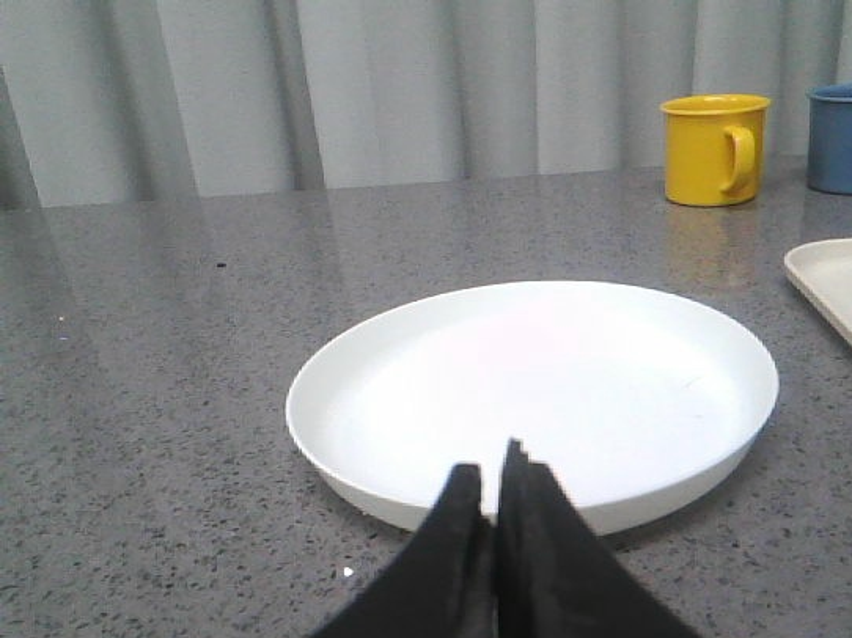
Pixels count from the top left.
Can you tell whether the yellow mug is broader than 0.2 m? No
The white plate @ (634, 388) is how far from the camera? Approx. 0.318 m
